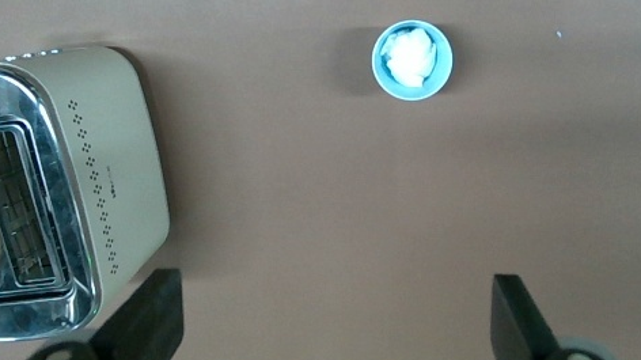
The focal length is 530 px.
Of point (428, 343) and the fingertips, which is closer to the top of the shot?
the fingertips
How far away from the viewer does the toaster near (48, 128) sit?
around 43.0 cm
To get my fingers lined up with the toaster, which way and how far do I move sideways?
left by 25.6 cm
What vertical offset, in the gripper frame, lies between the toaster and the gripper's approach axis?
up by 1.8 cm
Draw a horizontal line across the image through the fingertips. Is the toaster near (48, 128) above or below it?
above
